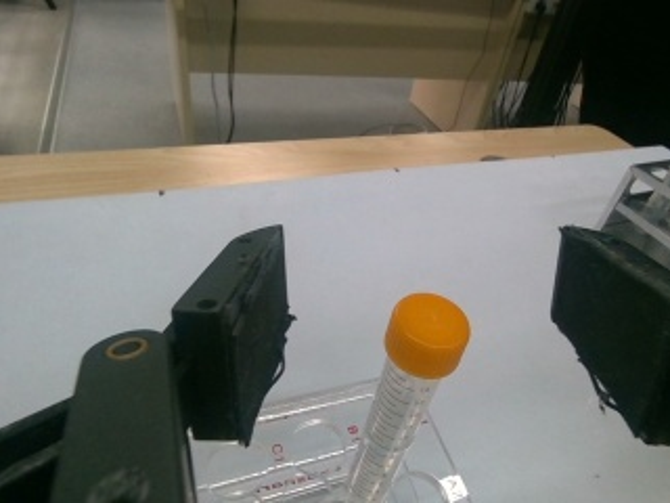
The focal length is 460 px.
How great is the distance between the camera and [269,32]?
1412mm

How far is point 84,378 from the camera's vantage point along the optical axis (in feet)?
0.214

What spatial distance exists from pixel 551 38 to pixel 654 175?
4.094 ft

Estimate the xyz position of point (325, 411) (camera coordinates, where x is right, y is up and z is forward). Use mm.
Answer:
(-4, -79, 225)

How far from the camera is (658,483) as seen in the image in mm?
211

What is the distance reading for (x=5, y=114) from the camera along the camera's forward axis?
70.65 inches

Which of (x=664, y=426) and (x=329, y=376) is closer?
(x=664, y=426)

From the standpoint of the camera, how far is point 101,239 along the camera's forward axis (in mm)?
301

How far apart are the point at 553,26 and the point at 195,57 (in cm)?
108.8

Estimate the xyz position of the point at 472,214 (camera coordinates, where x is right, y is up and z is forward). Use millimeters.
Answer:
(117, 31, 376)

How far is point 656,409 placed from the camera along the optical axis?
7.0 centimetres

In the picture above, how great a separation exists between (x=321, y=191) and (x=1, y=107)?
77.36 inches

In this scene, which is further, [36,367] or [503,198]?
[503,198]

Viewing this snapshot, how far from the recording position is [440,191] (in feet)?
1.303

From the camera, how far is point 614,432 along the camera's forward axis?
230 mm

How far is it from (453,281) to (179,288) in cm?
17.7

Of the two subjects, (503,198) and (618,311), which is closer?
(618,311)
